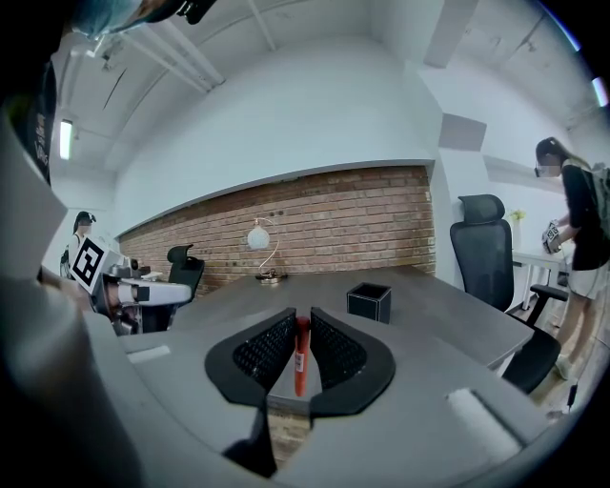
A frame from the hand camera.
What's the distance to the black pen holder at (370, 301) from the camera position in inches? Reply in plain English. The depth is 11.5 in.
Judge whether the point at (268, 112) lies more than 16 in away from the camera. yes
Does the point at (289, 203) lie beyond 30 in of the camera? yes
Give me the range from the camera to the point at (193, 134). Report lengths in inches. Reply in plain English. Close to 39.8 in.
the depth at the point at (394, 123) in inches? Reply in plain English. Depth: 26.8 in.
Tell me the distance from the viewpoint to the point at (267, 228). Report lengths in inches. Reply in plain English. It's about 40.5 in away.
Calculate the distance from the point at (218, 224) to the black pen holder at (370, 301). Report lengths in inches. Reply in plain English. My estimate is 49.3 in.
